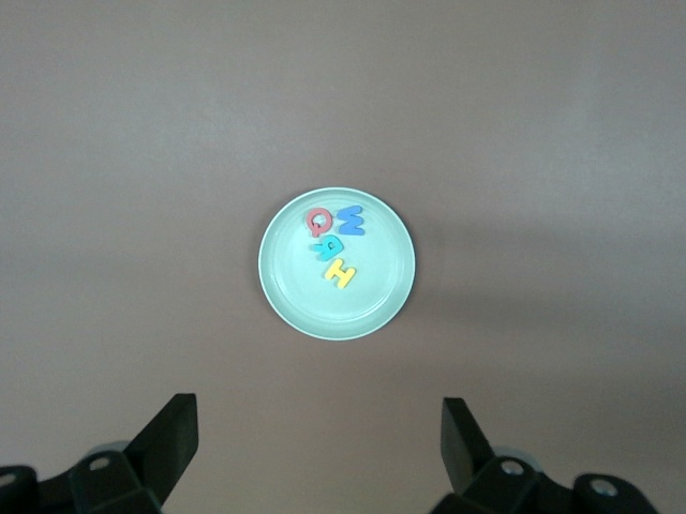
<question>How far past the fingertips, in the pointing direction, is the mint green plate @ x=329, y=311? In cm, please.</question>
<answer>39.8 cm</answer>
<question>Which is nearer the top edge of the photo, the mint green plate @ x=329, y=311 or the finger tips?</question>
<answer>the mint green plate @ x=329, y=311</answer>
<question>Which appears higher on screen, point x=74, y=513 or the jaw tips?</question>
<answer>the jaw tips</answer>
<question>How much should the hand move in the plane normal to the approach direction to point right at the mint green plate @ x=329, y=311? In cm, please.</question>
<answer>left 1.3 cm; down 4.0 cm</answer>
